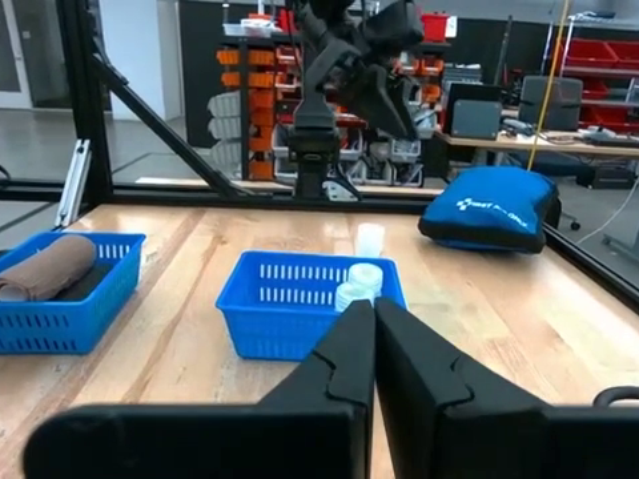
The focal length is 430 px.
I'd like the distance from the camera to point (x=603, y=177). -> 350.4 cm.
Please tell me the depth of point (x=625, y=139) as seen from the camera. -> It's 230.4 cm away.
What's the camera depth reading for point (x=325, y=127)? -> I'd say 70.6 cm.
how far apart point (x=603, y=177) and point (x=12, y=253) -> About 409.4 cm apart.
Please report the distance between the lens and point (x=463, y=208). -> I'd estimate 58.5 cm.
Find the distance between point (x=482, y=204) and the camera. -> Roughly 57.8 cm from the viewpoint.
